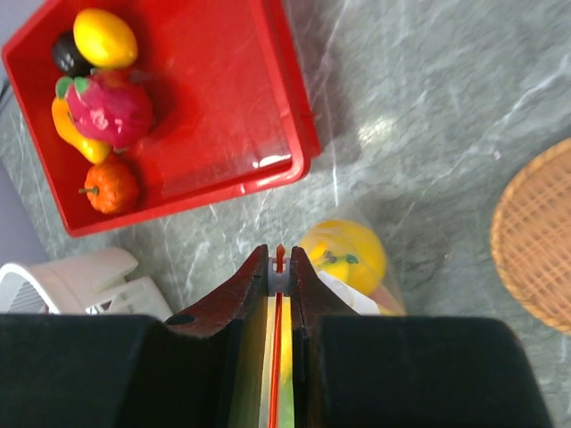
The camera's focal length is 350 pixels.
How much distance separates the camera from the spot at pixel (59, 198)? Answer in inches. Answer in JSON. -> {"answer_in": 20.9}
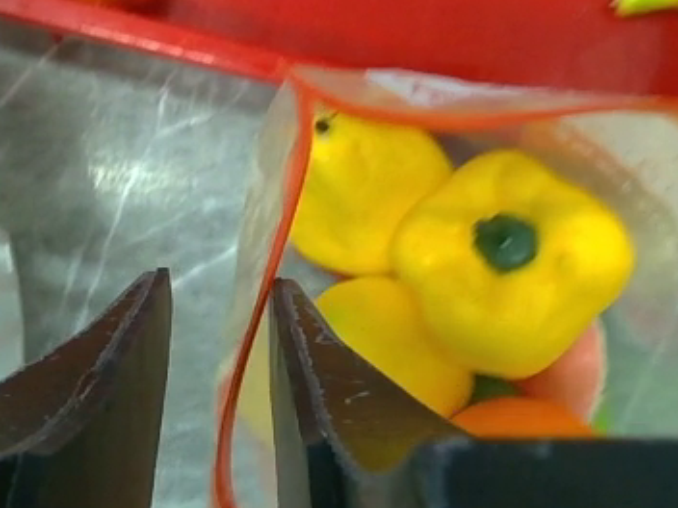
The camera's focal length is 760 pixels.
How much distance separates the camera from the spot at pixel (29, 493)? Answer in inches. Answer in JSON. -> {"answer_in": 2.3}
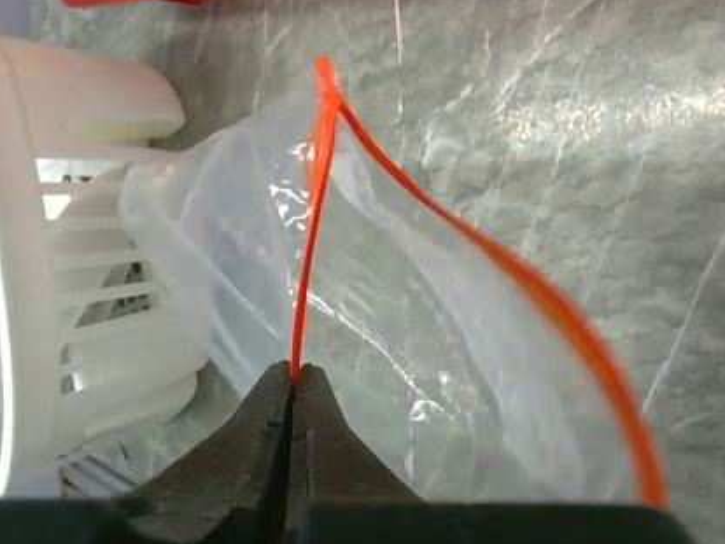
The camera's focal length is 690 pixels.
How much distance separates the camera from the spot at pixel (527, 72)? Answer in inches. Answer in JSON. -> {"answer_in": 12.0}
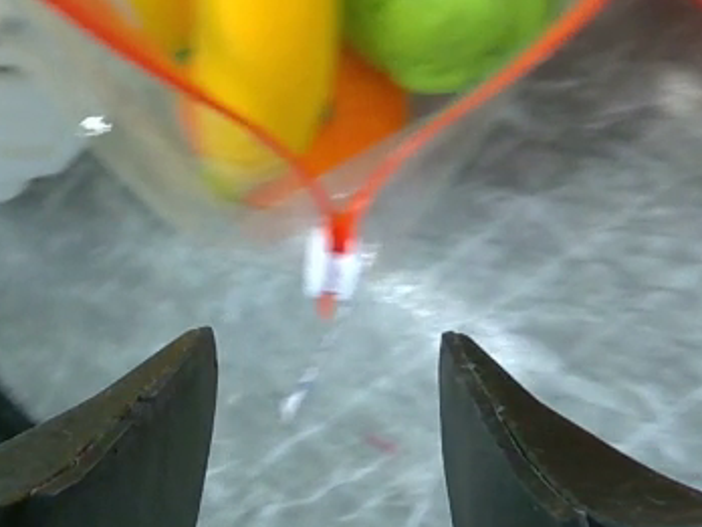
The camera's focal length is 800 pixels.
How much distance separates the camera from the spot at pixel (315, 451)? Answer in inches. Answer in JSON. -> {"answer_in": 15.3}
